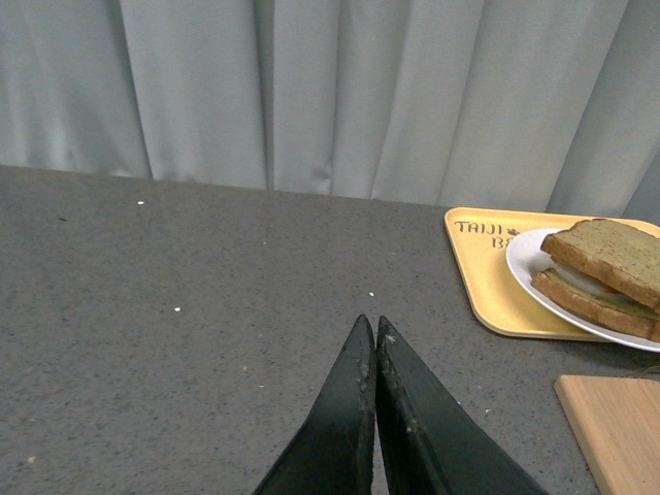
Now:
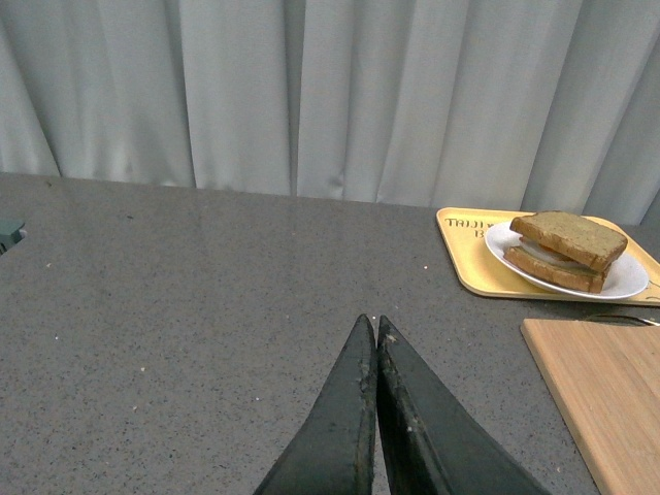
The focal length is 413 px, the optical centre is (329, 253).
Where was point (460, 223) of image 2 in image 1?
[473, 227]
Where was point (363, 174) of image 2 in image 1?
[355, 166]
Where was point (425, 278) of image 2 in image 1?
[429, 308]
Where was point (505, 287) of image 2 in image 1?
[533, 323]
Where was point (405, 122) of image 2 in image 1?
[408, 101]
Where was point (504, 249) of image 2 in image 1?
[532, 272]
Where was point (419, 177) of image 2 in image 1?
[423, 171]
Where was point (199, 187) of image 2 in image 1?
[156, 177]
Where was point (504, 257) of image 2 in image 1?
[532, 284]
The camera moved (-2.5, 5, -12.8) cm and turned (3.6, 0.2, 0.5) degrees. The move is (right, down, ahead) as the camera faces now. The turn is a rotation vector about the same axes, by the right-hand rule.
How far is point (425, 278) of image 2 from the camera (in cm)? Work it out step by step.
In image 1: (429, 308)
Lens distortion: small
Without the rotation = (429, 308) rotated by (-3.6, -0.2, -0.5) degrees = (429, 334)
Shift in y = 334 − 278 = 56 px
Pixels from centre = 334 − 253 = 81 px
Depth = (focal length × move down − pixels from centre × move ahead) ÷ shift = (413 × 5 − 81 × (-12.8)) ÷ 56 = (2065 − (-1036.8)) ÷ 56 = 3101.8 ÷ 56 = 55.4 cm
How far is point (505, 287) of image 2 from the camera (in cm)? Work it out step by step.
In image 1: (533, 323)
Lens distortion: small
Without the rotation = (533, 323) rotated by (-3.6, -0.2, -0.5) degrees = (534, 348)
Shift in y = 348 − 287 = 61 px
Pixels from centre = 348 − 253 = 95 px
Depth = (focal length × move down − pixels from centre × move ahead) ÷ shift = (413 × 5 − 95 × (-12.8)) ÷ 61 = (2065 − (-1216)) ÷ 61 = 3281 ÷ 61 = 53.8 cm
